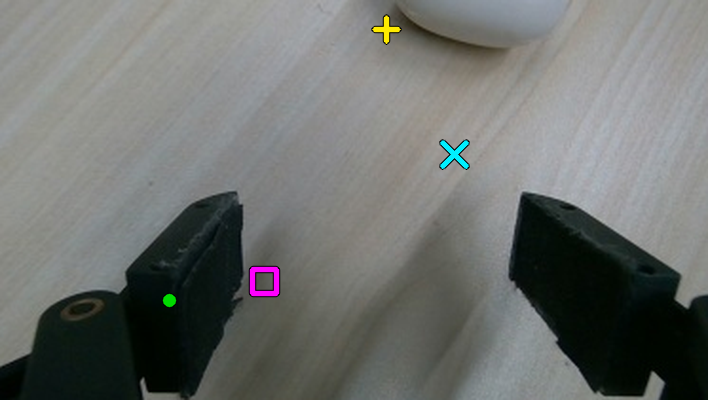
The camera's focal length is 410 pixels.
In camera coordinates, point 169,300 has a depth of 6.4 centimeters.
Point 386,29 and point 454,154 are 4.6 centimeters apart.
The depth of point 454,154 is 12.8 centimeters.
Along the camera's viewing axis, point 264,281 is 11.6 centimeters out.
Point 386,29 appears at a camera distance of 13.2 centimeters.
